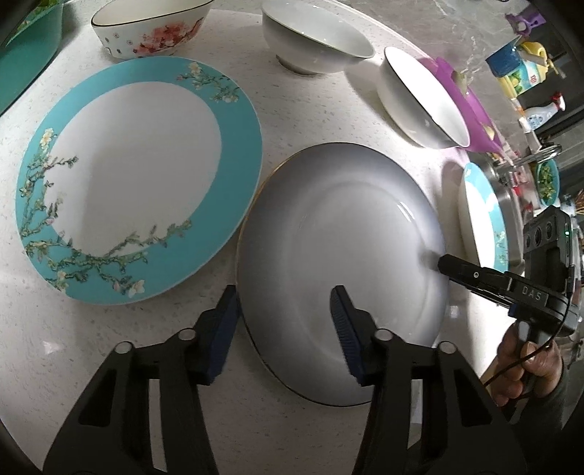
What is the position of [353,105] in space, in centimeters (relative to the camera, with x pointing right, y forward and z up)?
(6.9, 19.7, 13.4)

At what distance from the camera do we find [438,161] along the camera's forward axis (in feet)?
0.796

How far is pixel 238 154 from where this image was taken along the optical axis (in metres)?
0.132

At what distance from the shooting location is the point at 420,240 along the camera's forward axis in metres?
0.180

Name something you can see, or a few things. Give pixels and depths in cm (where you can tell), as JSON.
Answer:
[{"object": "teal-rimmed plate", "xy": [138, 179], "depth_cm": 11.5}, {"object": "white plate", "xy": [339, 270], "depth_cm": 14.5}, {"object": "speckled bench", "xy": [310, 121], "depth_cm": 17.0}, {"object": "floral bowl", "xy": [149, 29]}]

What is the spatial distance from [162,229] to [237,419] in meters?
0.126

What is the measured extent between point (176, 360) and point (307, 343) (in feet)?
0.273

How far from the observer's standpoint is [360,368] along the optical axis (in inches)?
2.59

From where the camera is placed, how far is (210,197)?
0.412 ft

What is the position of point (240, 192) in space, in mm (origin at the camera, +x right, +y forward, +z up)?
(-26, 126, 25)

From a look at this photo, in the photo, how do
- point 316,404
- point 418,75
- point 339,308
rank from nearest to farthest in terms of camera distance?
point 339,308
point 316,404
point 418,75

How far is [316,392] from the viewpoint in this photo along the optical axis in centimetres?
11.6

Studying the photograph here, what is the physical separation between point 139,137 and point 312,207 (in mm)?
127

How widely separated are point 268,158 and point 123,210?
10.0cm

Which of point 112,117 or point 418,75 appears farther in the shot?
point 418,75

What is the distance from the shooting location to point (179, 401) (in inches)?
1.77

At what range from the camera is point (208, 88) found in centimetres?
13.5

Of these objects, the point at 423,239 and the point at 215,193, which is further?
the point at 423,239
